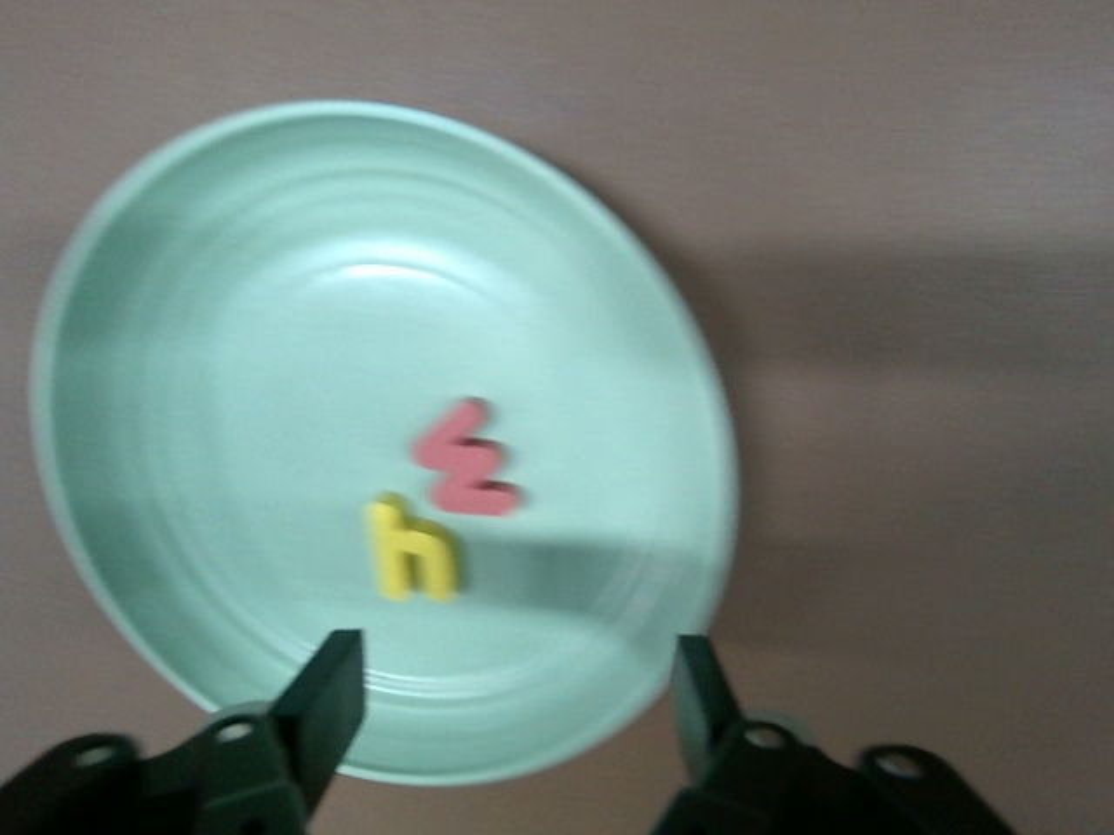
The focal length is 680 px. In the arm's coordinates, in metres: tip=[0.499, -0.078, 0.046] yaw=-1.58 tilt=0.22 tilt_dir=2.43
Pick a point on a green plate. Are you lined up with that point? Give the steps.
Green plate: at (307, 286)
Where the gripper would land: (550, 586)
Error right in the image ~ -0.070 m
Error up in the image ~ 0.092 m
Image right, in the arm's axes = (cos(yaw), sin(yaw)) = (cos(-1.58), sin(-1.58)) = (-0.009, -1.000)
Image up, in the arm's axes = (-sin(yaw), cos(yaw)) = (1.000, -0.009)
Move = error right * image right + error up * image up = -0.070 * (-0.009, -1.000) + 0.092 * (1.000, -0.009) = (0.093, 0.069) m
New position = tip + move = (0.499, -0.078) + (0.093, 0.069) = (0.592, -0.009) m
Length of the move = sqrt(0.093**2 + 0.069**2) = 0.116 m
Lined up (within 0.02 m)? 0.116 >= 0.02, so no
